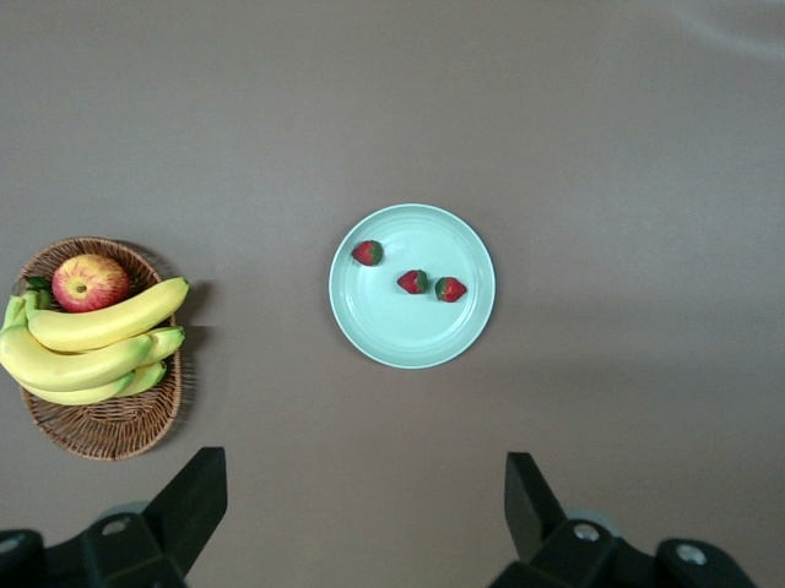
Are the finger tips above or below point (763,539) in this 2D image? Above
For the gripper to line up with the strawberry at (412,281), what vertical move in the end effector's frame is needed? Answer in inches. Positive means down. -1.9
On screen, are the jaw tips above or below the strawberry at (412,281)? Below
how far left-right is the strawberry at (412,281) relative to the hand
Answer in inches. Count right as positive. +1.1
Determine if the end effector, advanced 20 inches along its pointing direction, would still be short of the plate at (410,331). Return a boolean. False
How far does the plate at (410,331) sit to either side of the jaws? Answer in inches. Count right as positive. +1.1
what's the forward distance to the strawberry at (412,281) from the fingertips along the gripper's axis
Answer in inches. 16.0
